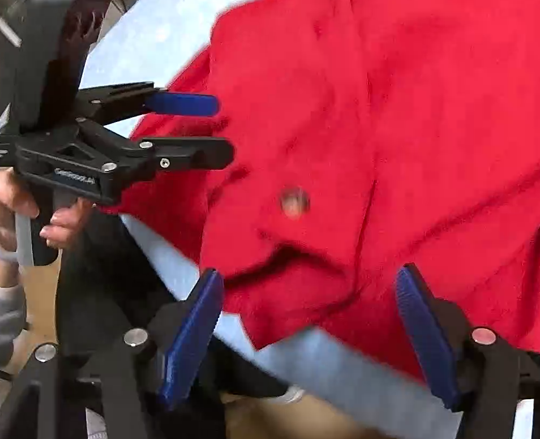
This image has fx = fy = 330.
Checking: how far is the point at (494, 271) from my camera right now? A rough figure will do. Reply in plain English.
=> Its depth is about 16 cm.
depth check: the point at (333, 302) beyond the point at (372, 108)? Reply YES or NO.
=> NO
Depth of the point at (317, 380) from the viewer? A rough figure will do. Reply in plain English.
=> 22 cm or so.
Compute the depth of the point at (274, 355) in camera coordinates. A rough figure will do. Reply in plain English.
=> Somewhere near 24 cm.
Figure out the depth difference between the point at (340, 354) and the closer point at (498, 267)
A rough figure will do. Reply in plain English.
=> 5 cm.
What is the Euclidean distance between the point at (494, 271) and the point at (333, 302)? A rough figure will do. Reply in plain English.
=> approx 10 cm
